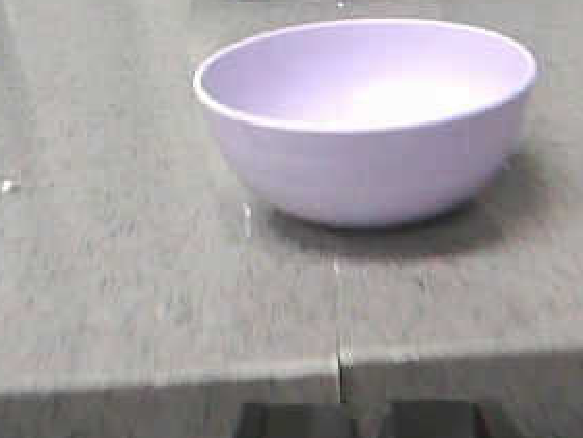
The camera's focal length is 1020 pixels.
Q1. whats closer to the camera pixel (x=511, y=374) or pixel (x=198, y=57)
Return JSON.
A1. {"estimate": "pixel (x=511, y=374)"}

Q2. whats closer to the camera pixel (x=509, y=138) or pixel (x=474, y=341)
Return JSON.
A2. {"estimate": "pixel (x=474, y=341)"}

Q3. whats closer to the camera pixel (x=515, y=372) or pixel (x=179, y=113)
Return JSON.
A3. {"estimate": "pixel (x=515, y=372)"}

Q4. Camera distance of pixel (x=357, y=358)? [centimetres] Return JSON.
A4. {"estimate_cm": 32.5}

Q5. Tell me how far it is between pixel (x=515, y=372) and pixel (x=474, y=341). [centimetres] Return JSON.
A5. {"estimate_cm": 1.6}

